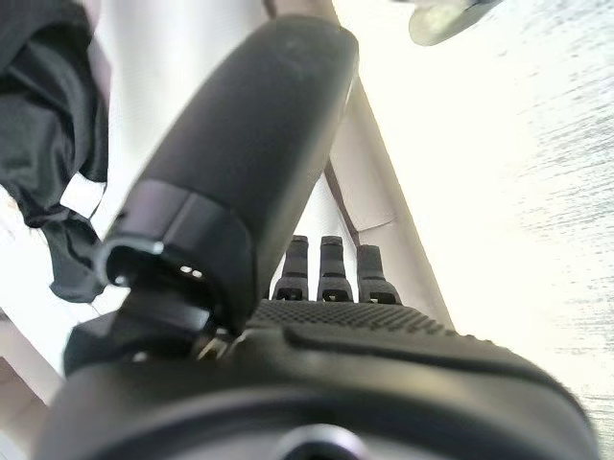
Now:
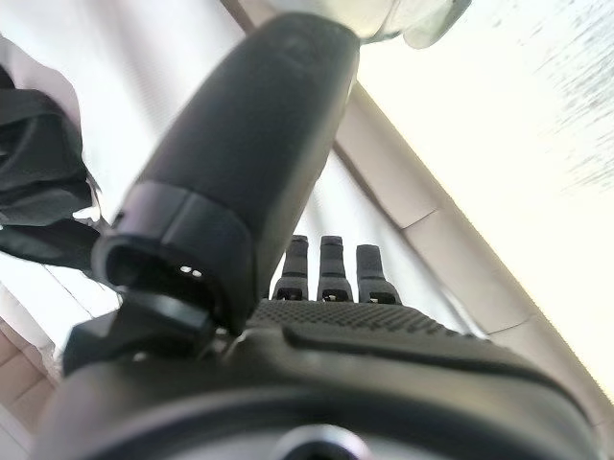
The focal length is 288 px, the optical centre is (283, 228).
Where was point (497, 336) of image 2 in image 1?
hidden
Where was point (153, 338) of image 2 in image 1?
on the gripper
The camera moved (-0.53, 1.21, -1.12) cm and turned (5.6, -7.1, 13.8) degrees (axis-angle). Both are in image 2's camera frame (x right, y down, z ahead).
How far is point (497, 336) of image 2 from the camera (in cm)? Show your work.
Same point in image 1: hidden, so can't triangulate
Depth ≈ 51.2 cm
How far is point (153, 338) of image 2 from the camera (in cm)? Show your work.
Same point in image 1: it moves with the camera, so can't triangulate
Depth ≈ 4.7 cm
